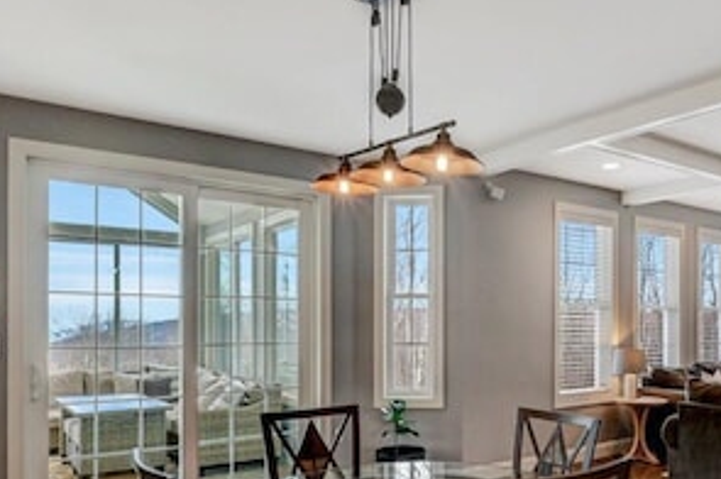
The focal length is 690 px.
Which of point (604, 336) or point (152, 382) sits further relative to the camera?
point (604, 336)

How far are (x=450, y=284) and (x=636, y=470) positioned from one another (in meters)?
2.48

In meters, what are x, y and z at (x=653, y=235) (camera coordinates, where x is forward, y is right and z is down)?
(7.14, 3.23, -0.04)

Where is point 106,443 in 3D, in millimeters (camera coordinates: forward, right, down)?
(4743, -1607, 1350)

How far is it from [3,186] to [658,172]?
16.2 feet

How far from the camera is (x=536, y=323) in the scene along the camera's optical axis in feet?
19.9

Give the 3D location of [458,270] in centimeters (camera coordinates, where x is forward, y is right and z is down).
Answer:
(559, 83, 26)

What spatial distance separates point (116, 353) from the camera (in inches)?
189

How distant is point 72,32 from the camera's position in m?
3.57

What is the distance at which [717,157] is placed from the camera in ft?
17.9

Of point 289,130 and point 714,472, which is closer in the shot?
point 714,472

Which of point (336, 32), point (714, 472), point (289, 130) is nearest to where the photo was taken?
point (336, 32)

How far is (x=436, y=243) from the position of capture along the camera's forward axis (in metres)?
5.65

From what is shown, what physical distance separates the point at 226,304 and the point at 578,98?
2846 mm

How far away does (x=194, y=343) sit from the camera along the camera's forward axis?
4987 millimetres

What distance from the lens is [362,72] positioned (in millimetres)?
3850

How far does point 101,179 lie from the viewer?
486cm

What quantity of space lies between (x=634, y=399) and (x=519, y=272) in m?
1.72

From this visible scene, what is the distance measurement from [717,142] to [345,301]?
10.5 ft

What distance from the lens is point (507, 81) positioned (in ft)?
12.7

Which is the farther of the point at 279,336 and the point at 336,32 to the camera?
the point at 279,336

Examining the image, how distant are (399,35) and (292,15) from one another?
19.5 inches

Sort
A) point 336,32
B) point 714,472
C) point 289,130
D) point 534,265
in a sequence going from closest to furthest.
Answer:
point 336,32 < point 714,472 < point 289,130 < point 534,265
